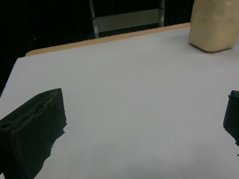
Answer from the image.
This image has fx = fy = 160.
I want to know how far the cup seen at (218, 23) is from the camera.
around 295 mm
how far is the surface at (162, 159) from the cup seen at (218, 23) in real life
around 277 mm
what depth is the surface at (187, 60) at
around 319 mm
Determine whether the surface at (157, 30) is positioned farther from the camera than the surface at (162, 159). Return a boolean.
true
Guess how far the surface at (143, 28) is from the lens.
around 1806 mm
